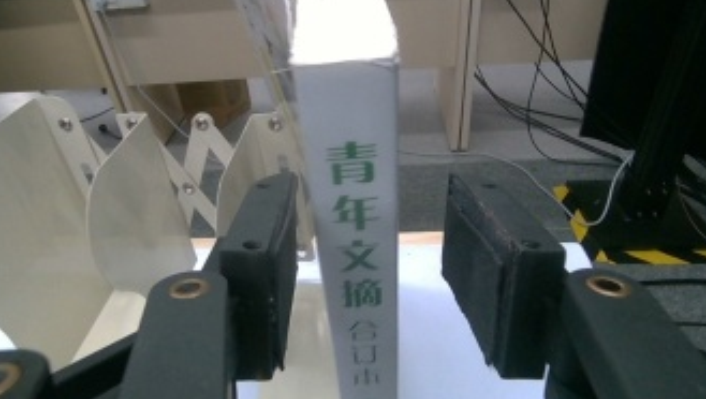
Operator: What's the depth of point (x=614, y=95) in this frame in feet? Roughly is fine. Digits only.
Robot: 4
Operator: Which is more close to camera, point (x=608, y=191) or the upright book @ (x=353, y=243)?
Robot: upright book @ (x=353, y=243)
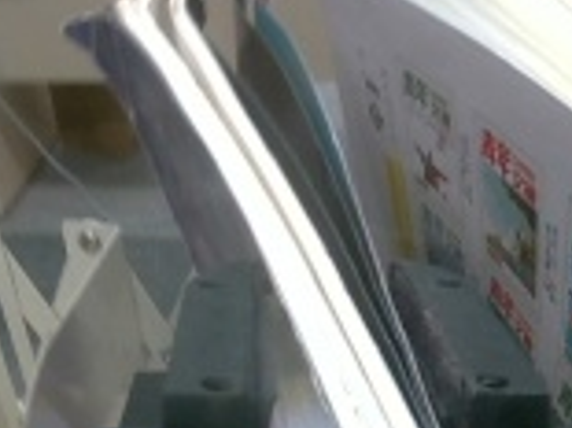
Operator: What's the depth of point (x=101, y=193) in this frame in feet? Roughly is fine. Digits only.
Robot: 6
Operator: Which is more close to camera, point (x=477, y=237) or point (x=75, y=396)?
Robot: point (x=477, y=237)
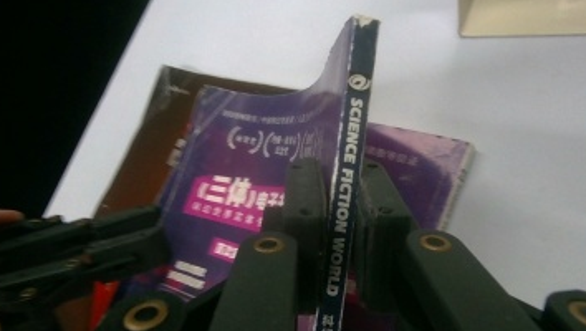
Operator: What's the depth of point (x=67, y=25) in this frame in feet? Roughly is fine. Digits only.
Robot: 3
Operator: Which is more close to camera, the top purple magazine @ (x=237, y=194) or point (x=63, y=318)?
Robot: top purple magazine @ (x=237, y=194)
